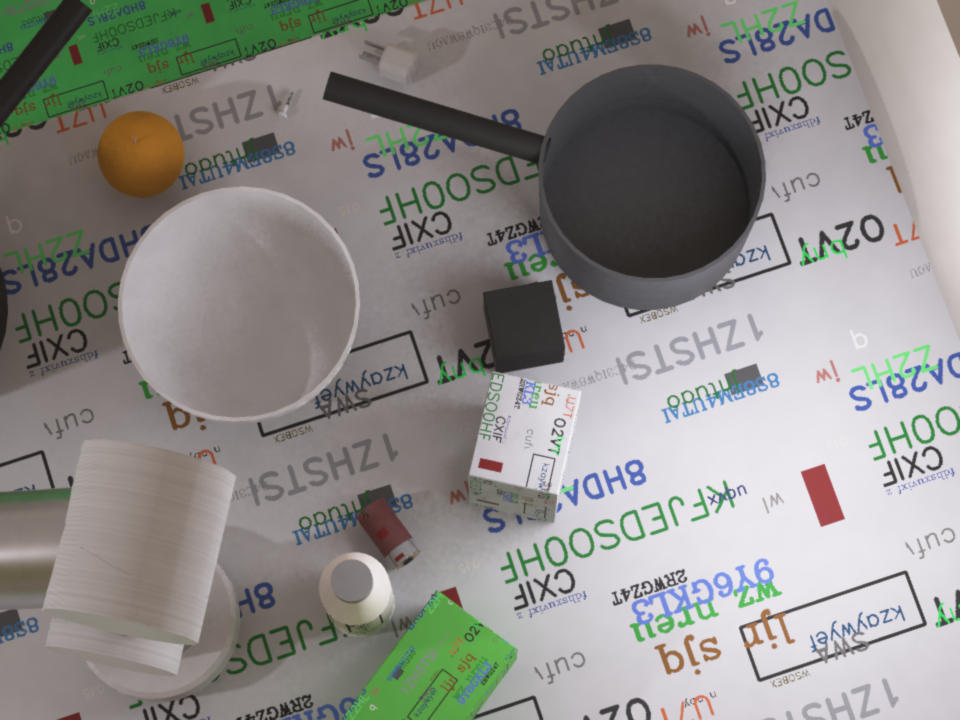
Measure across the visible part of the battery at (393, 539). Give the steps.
Actual size ≈ 5.3 cm
Opposite edges: (368, 505), (409, 562)
Size in the image = √((409 - 368)² + (562 - 505)²) = 70 px
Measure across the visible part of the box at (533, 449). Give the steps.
Actual size ≈ 6.7 cm
Opposite edges: (477, 436), (568, 457)
Size in the image = √((568 - 477)² + (457 - 436)²) = 93 px
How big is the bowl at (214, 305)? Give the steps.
Actual size ≈ 18.0 cm
Opposite edges: (118, 305), (359, 305)
Size in the image = 359 - 118 = 241 px
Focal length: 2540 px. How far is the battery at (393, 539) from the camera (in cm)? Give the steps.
Distance from the camera = focal length × actual size / size in the image = 2540 × 5.3 / 70 = 192.3 cm
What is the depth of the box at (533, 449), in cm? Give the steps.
Distance from the camera = focal length × actual size / size in the image = 2540 × 6.7 / 93 = 183.0 cm
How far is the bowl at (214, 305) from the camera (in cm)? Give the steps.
Distance from the camera = focal length × actual size / size in the image = 2540 × 18.0 / 241 = 189.7 cm
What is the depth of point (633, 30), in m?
2.019
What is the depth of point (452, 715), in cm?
183.0
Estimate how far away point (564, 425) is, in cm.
182.1
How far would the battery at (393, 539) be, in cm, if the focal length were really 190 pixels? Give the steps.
Distance from the camera = focal length × actual size / size in the image = 190 × 5.3 / 70 = 14.4 cm
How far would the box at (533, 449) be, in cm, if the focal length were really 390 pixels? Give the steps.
Distance from the camera = focal length × actual size / size in the image = 390 × 6.7 / 93 = 28.1 cm
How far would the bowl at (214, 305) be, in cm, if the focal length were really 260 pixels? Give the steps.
Distance from the camera = focal length × actual size / size in the image = 260 × 18.0 / 241 = 19.4 cm
